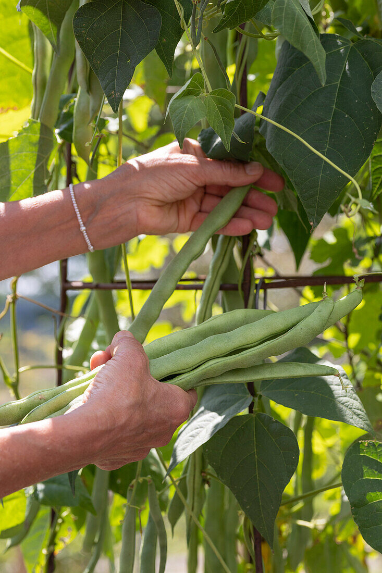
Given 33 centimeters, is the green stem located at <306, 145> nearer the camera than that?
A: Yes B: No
B
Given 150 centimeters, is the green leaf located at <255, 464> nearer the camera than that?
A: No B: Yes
B
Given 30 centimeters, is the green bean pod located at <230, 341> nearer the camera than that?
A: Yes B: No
B
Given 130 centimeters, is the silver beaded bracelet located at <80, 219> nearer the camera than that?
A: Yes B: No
A
